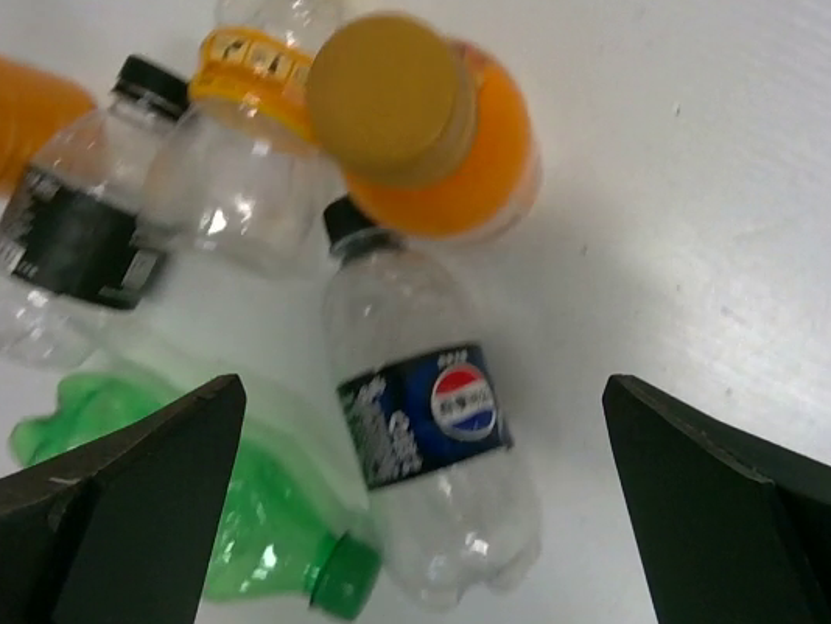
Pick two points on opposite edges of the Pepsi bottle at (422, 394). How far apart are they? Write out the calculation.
Actual size ≈ 5.4 cm
Endpoints: (345, 418), (488, 375)
Apparent size = √((488 − 345)² + (418 − 375)²) = 149 px
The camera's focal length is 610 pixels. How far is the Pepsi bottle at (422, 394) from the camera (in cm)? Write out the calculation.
Depth = focal length × actual size ÷ apparent size = 610 × 5.4 ÷ 149 = 22.1 cm
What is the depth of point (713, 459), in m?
0.09
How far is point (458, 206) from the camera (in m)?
0.18
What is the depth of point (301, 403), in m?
0.28
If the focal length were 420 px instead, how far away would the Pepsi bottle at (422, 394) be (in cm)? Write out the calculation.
Depth = focal length × actual size ÷ apparent size = 420 × 5.4 ÷ 149 = 15.2 cm
